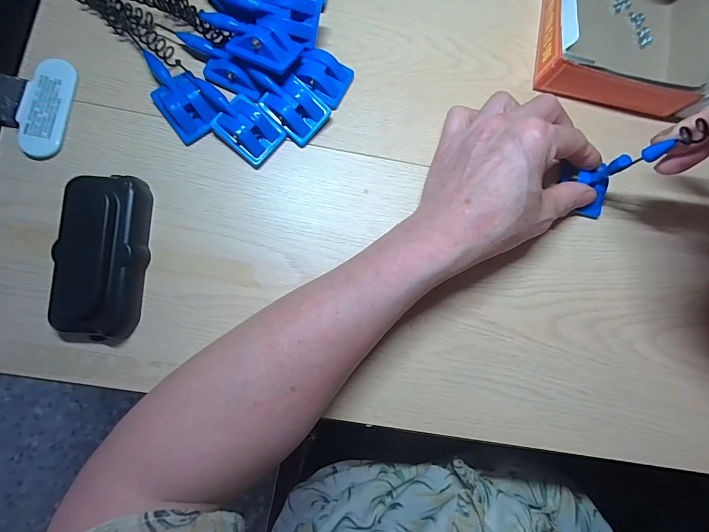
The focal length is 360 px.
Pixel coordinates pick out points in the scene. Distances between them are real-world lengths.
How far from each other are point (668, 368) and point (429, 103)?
0.903 ft

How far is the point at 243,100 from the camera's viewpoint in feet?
0.852

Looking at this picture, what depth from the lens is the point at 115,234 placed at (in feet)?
0.769

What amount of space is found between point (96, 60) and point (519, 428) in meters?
0.414

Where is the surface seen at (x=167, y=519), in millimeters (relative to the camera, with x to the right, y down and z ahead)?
(-87, 118, 167)

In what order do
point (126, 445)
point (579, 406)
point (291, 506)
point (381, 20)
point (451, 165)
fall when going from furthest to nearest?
point (291, 506) → point (381, 20) → point (579, 406) → point (451, 165) → point (126, 445)

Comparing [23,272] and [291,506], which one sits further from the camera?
[291,506]

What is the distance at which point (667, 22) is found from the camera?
302 mm

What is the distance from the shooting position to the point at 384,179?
27.4 centimetres

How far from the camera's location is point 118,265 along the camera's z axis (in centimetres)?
23.5

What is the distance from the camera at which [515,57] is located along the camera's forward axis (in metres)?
0.295

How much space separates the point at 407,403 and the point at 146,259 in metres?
0.212

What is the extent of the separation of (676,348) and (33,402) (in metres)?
1.250

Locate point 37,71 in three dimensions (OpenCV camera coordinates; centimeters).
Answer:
(-22.7, -13.9, 25.7)

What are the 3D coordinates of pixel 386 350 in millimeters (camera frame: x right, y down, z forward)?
(24, 62, 262)

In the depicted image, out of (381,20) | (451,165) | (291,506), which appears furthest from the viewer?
(291,506)

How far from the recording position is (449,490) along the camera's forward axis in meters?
0.298

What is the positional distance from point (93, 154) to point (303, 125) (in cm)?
15.5

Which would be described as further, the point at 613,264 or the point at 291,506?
the point at 291,506

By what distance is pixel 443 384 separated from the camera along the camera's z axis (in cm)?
26.0

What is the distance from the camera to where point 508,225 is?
0.697 ft

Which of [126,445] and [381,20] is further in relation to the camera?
[381,20]
